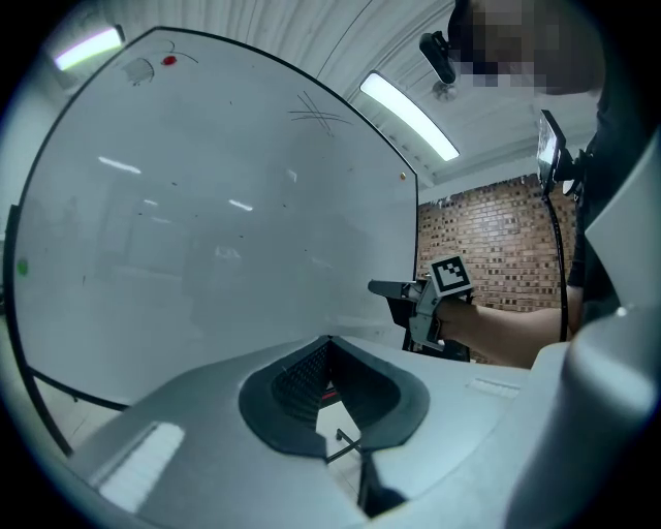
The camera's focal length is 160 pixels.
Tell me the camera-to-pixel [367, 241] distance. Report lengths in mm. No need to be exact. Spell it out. Four hundred thirty-seven millimetres
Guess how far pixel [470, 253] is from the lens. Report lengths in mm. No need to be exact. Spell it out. One thousand five hundred seven millimetres
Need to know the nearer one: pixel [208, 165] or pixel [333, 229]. Pixel [208, 165]
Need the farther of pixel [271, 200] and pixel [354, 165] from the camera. Pixel [354, 165]
